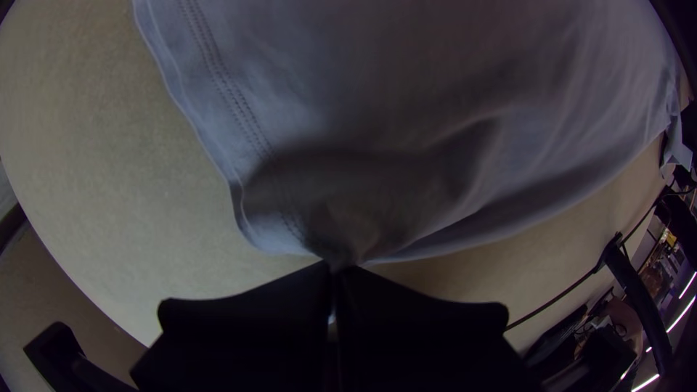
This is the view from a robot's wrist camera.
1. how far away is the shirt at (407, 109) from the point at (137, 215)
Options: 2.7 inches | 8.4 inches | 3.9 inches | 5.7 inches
5.7 inches
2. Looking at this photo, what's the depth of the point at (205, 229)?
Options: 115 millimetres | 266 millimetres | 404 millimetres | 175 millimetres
115 millimetres
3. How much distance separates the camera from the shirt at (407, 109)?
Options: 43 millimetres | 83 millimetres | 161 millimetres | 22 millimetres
83 millimetres
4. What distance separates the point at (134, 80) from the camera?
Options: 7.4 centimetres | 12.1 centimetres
7.4 centimetres
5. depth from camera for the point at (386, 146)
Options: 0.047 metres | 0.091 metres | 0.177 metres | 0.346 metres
0.091 metres
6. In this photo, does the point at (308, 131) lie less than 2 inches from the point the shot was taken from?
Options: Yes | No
No
